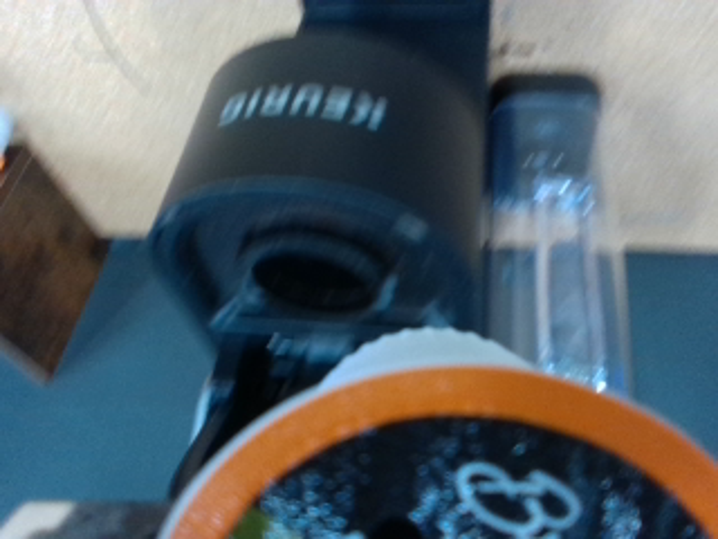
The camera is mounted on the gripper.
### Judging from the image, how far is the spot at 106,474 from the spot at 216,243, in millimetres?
roughly 399 mm

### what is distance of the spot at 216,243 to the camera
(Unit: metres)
roughly 0.255 m

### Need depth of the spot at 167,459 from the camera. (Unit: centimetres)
roughly 57.0 cm

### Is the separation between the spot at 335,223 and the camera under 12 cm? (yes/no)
no

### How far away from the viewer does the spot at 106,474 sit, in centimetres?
roughly 57.2 cm

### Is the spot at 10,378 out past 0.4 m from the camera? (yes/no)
yes

